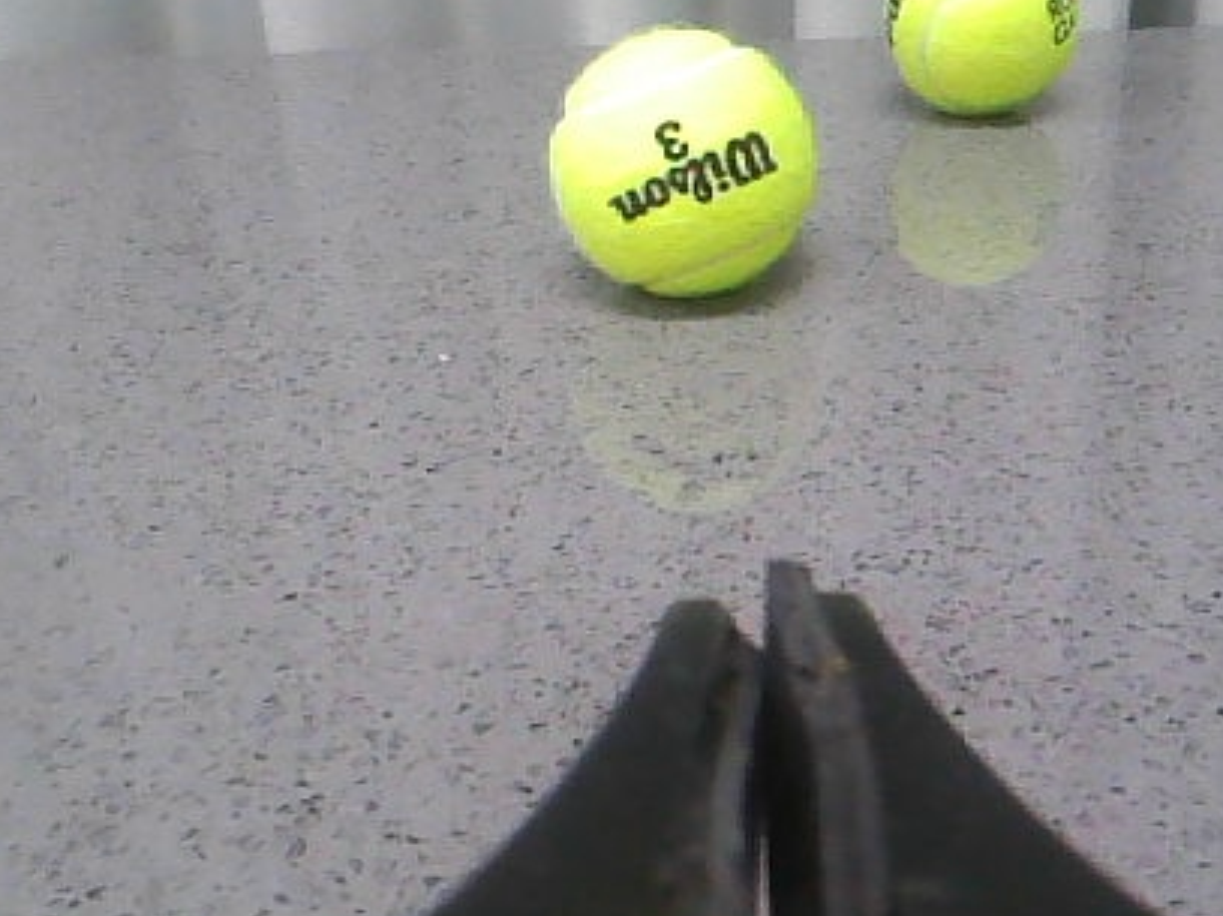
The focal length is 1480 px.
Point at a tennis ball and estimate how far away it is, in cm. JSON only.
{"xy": [683, 139], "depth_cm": 34.6}
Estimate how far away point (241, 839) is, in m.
0.211
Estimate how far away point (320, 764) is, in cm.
22.5
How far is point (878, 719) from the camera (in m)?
0.091
